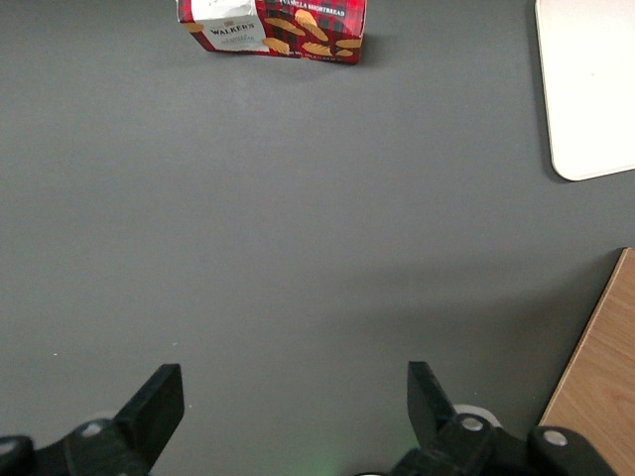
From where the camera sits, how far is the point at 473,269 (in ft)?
1.870

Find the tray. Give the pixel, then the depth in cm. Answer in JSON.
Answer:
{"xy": [590, 89], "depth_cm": 51.2}

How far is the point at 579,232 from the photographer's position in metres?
0.553

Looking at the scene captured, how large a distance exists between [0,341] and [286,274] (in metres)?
0.488

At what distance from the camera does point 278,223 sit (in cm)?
57.1

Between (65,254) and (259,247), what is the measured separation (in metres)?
0.305

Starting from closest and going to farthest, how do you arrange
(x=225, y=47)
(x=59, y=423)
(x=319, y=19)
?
(x=319, y=19)
(x=225, y=47)
(x=59, y=423)

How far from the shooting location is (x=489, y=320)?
1.915ft

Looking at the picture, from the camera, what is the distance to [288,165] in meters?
0.555

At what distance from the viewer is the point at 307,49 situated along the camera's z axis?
0.503 metres

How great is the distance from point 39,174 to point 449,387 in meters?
0.711

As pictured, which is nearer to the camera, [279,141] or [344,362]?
[279,141]

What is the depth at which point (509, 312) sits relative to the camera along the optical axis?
0.580m

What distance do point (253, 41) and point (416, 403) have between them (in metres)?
0.500

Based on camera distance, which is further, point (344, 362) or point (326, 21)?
point (344, 362)

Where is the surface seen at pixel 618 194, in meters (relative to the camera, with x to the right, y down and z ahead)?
(0.422, -0.068, 0.541)

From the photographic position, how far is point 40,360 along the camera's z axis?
63.1 centimetres

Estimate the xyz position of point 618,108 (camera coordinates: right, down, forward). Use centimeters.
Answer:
(40.1, -18.1, 51.5)
